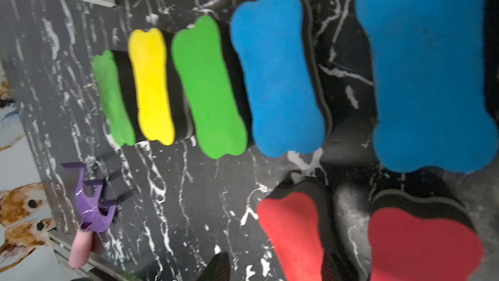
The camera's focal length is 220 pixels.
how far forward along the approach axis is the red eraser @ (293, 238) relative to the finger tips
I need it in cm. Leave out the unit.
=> 2.0
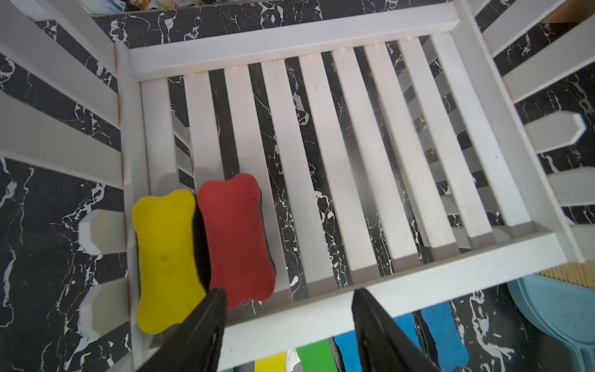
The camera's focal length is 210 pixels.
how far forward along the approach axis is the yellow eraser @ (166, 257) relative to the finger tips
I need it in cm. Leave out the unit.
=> 2.5
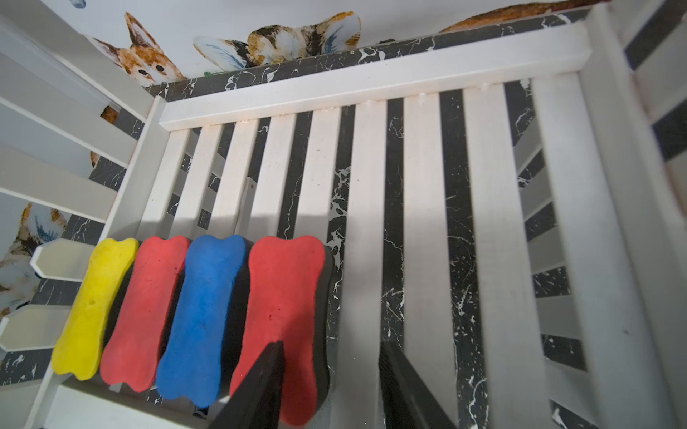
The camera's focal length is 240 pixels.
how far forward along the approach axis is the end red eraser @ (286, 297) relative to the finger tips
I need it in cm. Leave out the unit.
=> 1.3
